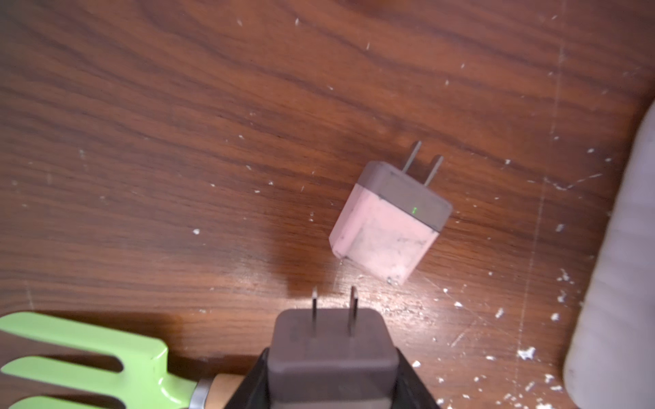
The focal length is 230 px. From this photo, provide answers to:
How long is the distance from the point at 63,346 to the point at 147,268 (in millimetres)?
64

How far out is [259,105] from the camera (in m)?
0.108

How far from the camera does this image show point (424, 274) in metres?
0.139

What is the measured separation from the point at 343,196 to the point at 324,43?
0.221 ft

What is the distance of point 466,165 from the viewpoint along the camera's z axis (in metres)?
0.126

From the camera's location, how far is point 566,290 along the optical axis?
155 millimetres

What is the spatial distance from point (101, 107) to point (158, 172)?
0.108 feet

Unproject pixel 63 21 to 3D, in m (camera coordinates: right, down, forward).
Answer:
(-0.106, -0.074, 0.093)

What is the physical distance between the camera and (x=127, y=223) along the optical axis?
0.372 ft

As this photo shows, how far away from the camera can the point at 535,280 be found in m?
0.150

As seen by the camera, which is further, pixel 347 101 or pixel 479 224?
pixel 479 224

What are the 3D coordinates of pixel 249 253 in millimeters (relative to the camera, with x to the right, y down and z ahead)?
(-42, 19, 124)

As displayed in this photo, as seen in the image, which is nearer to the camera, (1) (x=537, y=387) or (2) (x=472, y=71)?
(2) (x=472, y=71)

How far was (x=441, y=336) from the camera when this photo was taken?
0.497 ft

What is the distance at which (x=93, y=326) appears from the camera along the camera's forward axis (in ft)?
0.388

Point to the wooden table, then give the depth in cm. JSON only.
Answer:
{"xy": [177, 106], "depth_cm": 10.5}

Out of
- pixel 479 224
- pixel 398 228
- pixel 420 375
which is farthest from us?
pixel 420 375

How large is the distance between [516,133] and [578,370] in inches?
6.27
